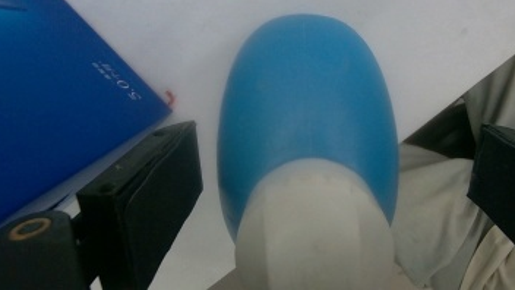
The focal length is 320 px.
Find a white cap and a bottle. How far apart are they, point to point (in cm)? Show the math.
White cap: at (315, 224), depth ≈ 5.9 cm
Bottle: at (307, 107), depth ≈ 7.9 cm
Difference across the image ≈ 2.2 cm
Depth difference = 7.9 - 5.9 = 2.0 cm
Distance = √(difference across the image² + depth difference²) = √(2.2² + 2.0²) = 3.0 cm
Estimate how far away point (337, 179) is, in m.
0.063
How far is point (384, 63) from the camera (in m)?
0.241
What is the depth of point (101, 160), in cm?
16.1
